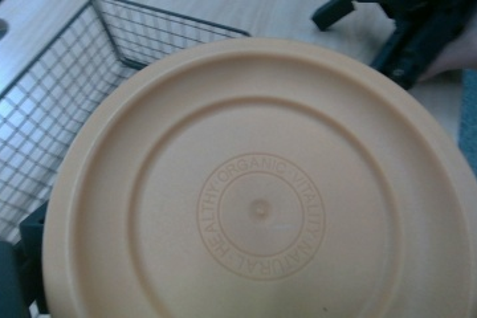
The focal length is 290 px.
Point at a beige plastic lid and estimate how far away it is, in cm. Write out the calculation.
Location: (268, 195)
Edges: (58, 178), (473, 178)
Size in the image = 473 - 58 = 415 px
Actual size: about 10.1 cm
Distance = focal length * actual size / size in the image = 290 * 10.1 / 415 = 7.1 cm
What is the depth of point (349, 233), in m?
0.07
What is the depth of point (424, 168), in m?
0.07
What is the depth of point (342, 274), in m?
0.07
